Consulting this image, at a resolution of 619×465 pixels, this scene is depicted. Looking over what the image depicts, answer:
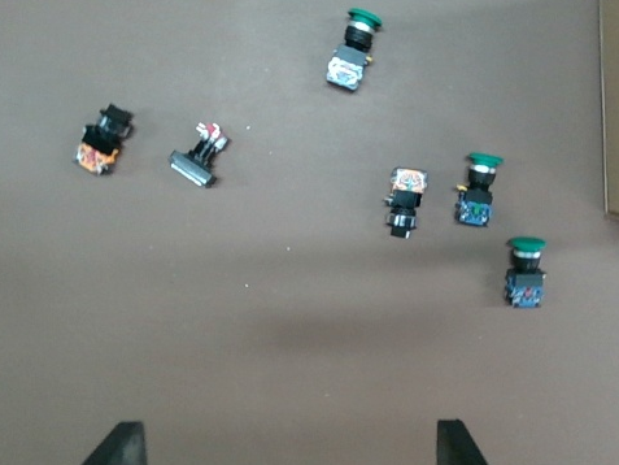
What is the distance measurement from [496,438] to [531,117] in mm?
396

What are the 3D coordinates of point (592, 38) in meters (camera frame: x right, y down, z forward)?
(0.311, -0.213, 0.549)

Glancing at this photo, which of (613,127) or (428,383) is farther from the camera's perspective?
(428,383)

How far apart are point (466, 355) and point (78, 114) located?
53.9cm

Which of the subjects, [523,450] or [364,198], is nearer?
[364,198]

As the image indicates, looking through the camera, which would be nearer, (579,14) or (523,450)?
(579,14)

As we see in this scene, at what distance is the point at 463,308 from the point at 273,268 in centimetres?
23.5

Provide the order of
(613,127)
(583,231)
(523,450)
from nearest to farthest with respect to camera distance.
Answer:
(613,127)
(583,231)
(523,450)

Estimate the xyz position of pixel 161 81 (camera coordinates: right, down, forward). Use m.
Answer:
(-0.166, -0.169, 0.573)

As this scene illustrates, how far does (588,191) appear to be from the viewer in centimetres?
57.2

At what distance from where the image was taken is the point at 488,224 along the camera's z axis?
58.3 centimetres

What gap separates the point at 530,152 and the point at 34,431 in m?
0.707

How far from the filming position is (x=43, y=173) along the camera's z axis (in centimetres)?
59.4

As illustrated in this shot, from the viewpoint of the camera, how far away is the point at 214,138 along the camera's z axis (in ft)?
1.847

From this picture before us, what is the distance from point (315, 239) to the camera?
1.947 feet

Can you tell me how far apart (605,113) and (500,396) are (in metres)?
0.355

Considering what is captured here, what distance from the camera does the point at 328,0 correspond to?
1.820 feet

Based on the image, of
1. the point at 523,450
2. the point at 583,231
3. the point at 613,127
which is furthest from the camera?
the point at 523,450

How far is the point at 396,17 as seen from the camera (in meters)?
0.554

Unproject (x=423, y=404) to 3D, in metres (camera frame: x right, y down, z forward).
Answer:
(0.144, 0.216, 0.619)

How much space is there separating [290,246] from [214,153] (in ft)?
0.446

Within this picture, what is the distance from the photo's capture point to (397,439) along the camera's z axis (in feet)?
2.057

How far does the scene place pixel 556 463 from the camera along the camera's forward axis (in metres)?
0.623
